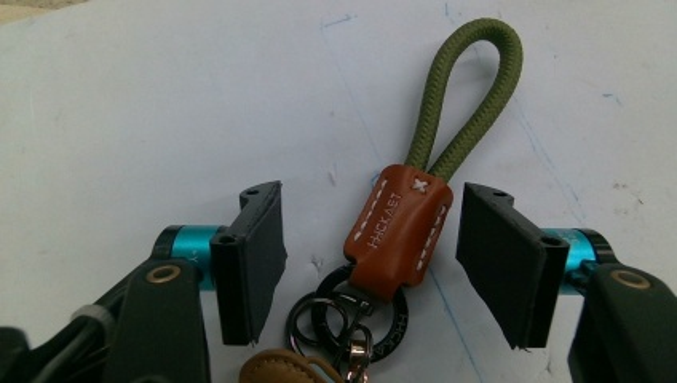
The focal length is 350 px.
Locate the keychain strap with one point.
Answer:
(404, 229)

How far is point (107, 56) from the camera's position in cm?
13.4

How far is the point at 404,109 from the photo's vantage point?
12.6 cm

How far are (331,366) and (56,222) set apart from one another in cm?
10.1

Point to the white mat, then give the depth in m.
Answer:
[160,102], 0.128 m

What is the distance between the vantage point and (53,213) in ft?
0.38

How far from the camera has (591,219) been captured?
113 mm

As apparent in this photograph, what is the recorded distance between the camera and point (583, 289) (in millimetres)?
69

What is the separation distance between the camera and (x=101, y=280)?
0.356ft

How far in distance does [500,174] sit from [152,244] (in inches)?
4.64

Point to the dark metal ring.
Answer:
(363, 311)

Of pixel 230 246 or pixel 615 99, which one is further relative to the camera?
pixel 615 99

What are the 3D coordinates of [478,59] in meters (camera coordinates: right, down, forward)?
(0.053, -0.050, 0.132)

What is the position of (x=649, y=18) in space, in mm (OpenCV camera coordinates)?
(124, -69, 138)

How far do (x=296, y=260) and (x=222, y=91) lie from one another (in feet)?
0.23

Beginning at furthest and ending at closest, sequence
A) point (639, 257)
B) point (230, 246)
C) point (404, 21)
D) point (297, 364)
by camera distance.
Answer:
point (404, 21), point (639, 257), point (297, 364), point (230, 246)

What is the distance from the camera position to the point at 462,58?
0.13 metres

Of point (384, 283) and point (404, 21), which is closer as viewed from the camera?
point (384, 283)

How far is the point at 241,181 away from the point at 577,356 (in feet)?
0.33

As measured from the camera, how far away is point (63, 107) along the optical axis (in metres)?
0.13
